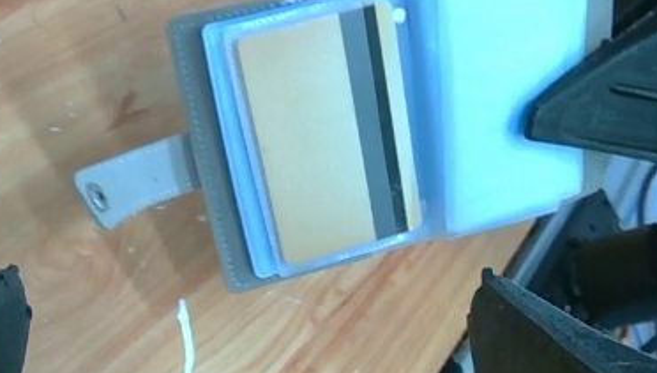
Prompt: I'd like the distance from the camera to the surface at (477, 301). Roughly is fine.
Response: 15 centimetres

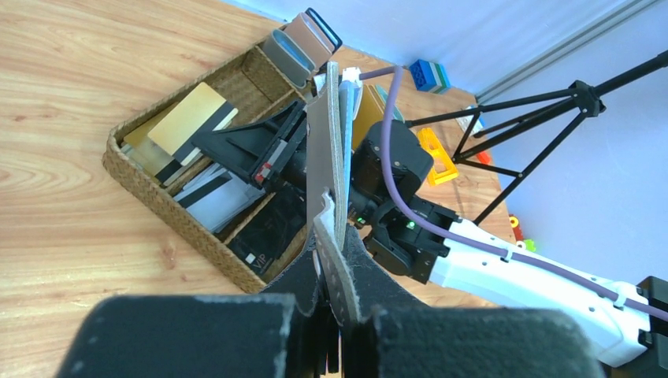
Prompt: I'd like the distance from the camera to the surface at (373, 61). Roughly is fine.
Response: 75 centimetres

